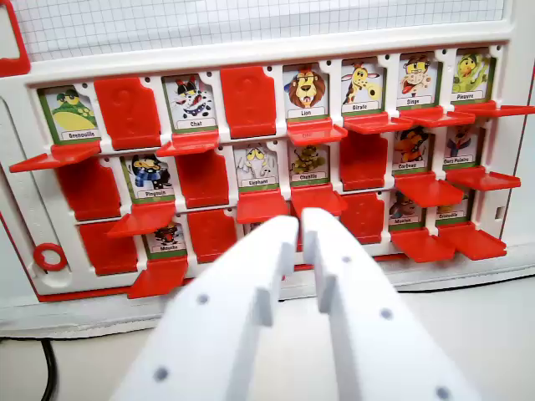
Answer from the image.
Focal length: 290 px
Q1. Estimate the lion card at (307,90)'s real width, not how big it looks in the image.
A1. 0.025 meters

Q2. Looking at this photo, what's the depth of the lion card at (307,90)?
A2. 0.163 meters

